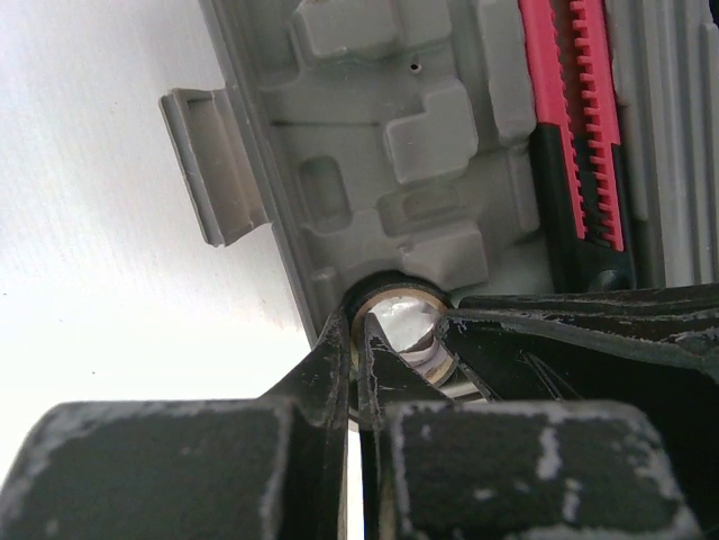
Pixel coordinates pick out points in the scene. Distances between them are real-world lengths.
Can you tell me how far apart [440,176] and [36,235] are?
0.452 ft

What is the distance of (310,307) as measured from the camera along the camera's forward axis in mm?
133

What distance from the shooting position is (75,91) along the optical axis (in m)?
0.136

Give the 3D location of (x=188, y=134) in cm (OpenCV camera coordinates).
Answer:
(-4.3, -3.4, 10.8)

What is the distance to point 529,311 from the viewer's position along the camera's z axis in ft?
0.377

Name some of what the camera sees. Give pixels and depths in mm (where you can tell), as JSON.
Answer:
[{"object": "small dark ring", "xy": [396, 293]}, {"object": "grey moulded tray", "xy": [371, 68], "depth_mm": 127}]

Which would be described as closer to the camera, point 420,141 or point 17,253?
point 420,141

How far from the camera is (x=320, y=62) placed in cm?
12.4

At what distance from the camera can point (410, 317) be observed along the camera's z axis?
13.9 cm

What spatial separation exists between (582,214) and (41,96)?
0.173 metres

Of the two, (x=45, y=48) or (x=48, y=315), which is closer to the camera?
(x=45, y=48)

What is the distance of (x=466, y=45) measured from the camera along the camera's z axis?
12.6cm

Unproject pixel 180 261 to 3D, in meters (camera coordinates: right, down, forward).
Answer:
(-0.063, -0.003, 0.152)

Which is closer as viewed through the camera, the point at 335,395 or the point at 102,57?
the point at 335,395

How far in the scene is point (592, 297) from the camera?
4.41 inches

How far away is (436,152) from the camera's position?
129mm

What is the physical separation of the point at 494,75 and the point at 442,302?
0.225 ft

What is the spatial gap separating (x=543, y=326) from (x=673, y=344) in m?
0.028
